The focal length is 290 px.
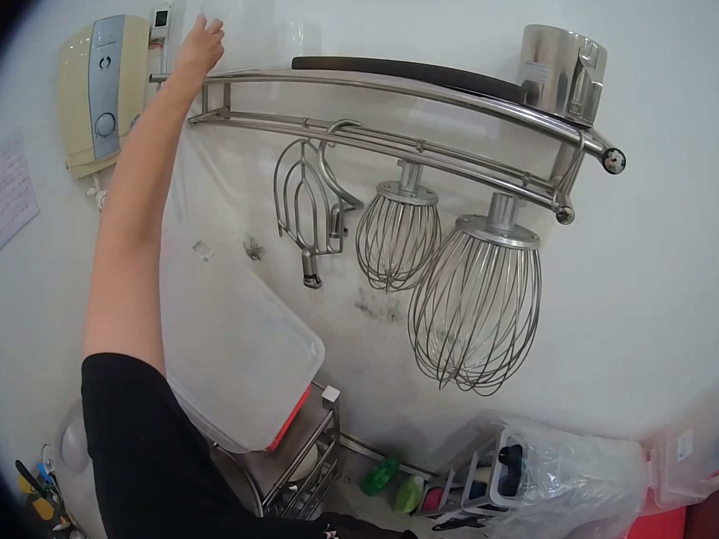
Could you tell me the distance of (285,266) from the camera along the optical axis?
31.75 inches

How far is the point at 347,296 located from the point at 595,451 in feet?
2.452

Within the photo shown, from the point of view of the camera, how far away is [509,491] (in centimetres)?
41.5

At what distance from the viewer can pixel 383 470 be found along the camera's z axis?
105.7 cm

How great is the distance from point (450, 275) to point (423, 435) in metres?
0.824

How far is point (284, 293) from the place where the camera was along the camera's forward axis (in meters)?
0.876

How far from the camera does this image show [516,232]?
0.364 m

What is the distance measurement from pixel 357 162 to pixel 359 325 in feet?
1.412

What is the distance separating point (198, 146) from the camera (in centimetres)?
60.8

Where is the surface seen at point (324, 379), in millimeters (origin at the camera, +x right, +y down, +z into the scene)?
(-143, 430, 1080)

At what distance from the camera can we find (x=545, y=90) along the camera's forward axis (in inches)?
9.44

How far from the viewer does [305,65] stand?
0.328 metres

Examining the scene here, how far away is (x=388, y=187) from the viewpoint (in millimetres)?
433

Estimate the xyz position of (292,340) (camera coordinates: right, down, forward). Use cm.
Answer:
(-12.1, 12.6, 50.1)

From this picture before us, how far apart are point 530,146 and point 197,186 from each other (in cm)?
78.0

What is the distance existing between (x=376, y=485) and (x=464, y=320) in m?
1.067

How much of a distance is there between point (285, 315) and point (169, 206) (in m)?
0.553

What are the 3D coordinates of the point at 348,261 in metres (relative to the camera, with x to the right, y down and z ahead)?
(-0.027, -0.018, 0.674)
